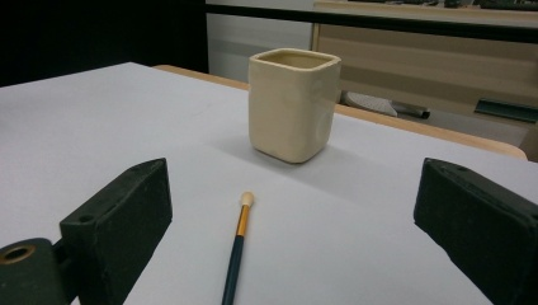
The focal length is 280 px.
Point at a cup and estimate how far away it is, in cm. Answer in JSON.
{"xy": [292, 106], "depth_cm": 26.7}
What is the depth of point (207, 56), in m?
1.800
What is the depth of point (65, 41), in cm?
123.4
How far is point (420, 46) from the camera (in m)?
1.206
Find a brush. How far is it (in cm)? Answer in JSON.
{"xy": [235, 253], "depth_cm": 19.8}
